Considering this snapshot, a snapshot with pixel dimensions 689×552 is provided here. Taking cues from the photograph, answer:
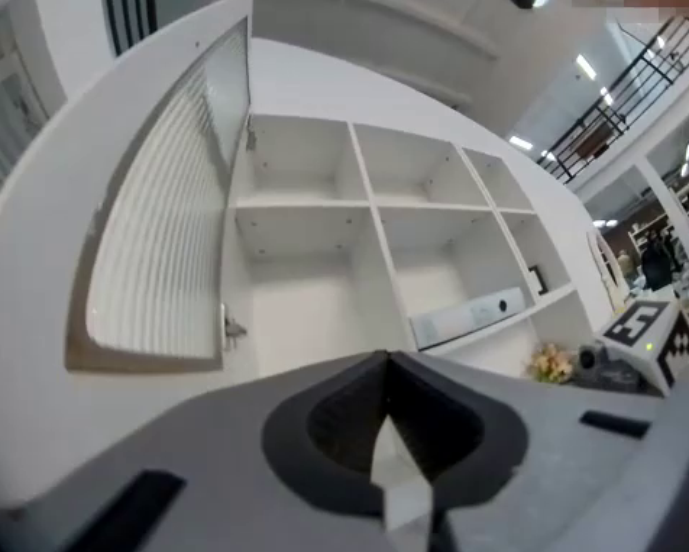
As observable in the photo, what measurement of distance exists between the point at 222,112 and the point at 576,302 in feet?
3.551

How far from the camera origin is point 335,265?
2.086 feet

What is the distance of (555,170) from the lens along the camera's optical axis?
2939mm

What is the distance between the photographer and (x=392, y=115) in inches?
41.72

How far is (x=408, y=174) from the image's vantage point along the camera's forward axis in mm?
783

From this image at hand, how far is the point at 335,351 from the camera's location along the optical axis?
553mm

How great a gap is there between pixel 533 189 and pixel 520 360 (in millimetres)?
1358

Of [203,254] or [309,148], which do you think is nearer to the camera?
[203,254]

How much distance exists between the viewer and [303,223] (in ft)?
1.535

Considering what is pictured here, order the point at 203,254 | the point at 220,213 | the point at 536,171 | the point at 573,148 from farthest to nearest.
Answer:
the point at 573,148, the point at 536,171, the point at 220,213, the point at 203,254

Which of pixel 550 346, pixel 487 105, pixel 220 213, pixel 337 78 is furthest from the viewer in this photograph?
pixel 487 105

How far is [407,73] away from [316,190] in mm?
5196

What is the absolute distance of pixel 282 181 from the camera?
697 mm

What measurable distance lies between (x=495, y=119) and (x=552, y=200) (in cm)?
458.9

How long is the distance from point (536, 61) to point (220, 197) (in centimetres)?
626.6

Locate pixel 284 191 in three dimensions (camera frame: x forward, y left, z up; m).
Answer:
(0.686, 0.203, 0.268)

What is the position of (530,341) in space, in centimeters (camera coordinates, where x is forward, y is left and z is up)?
(67.6, -72.4, -29.3)

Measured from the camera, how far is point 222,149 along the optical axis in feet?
0.958

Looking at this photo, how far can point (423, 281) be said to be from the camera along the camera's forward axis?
684mm

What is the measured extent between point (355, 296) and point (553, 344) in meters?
0.793

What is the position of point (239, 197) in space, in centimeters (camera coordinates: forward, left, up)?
(41.8, 21.7, 15.1)

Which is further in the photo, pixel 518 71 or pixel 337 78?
pixel 518 71

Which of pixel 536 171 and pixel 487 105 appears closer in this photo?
pixel 536 171
